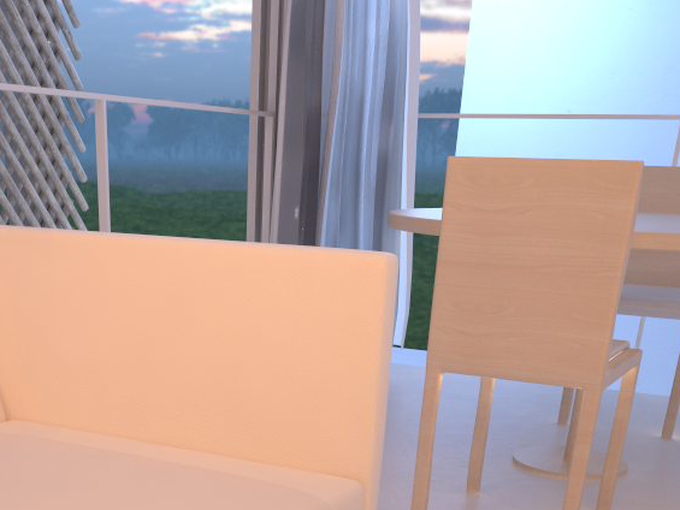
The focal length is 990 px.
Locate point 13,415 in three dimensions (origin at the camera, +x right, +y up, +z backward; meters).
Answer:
(-0.27, -0.12, -0.84)

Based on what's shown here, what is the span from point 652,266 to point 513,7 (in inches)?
266

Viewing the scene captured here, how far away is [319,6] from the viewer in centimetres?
222

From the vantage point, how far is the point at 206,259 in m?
0.75

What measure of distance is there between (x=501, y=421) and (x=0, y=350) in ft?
3.83

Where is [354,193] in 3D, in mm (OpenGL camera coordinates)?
(27, 112, -2249)

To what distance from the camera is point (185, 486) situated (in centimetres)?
63

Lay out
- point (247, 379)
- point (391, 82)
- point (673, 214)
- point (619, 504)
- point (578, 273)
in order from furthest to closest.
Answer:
point (391, 82) → point (673, 214) → point (619, 504) → point (578, 273) → point (247, 379)

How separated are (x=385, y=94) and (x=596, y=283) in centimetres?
116

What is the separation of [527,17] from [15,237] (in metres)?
7.94

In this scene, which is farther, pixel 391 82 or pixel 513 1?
pixel 513 1

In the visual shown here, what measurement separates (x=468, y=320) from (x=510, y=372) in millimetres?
71

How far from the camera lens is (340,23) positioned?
2247 mm

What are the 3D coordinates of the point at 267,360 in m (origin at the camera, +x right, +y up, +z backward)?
(-0.05, -0.07, -0.73)

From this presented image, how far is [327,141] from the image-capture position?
225 centimetres

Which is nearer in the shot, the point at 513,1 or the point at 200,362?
the point at 200,362

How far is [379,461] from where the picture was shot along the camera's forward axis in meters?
0.71

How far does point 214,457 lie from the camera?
0.73 meters

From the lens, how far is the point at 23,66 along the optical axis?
433 cm

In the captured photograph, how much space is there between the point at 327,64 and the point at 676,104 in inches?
245

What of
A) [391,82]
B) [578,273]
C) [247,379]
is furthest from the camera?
[391,82]

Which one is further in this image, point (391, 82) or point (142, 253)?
point (391, 82)

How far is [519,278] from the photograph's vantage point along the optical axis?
1124 mm
